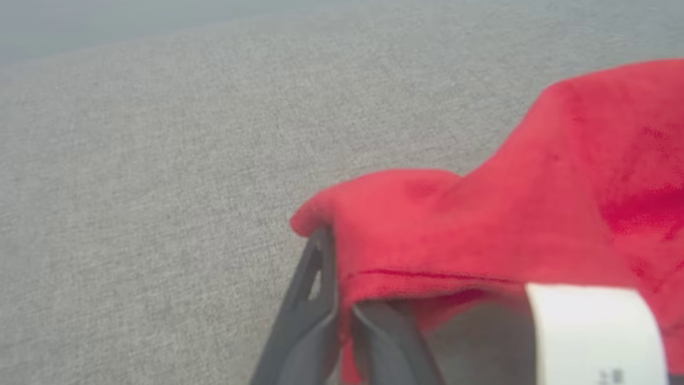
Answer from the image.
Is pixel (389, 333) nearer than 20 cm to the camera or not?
yes
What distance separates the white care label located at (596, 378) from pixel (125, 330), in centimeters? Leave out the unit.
12.7
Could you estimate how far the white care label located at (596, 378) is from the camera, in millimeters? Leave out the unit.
76
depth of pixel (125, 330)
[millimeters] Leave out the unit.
137
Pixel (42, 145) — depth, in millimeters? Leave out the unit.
206
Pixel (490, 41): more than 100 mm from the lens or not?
yes
